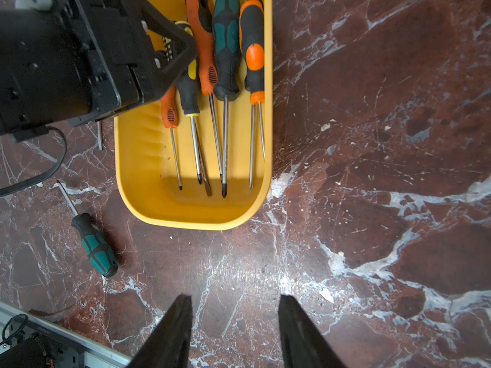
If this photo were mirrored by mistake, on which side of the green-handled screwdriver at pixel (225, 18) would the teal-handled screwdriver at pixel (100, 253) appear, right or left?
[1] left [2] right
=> 2
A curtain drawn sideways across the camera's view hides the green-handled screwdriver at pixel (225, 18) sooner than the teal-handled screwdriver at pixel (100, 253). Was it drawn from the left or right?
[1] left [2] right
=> 2
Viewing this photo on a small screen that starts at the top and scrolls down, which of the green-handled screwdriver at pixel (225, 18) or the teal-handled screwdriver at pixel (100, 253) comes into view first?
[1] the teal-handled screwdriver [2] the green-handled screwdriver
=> 2
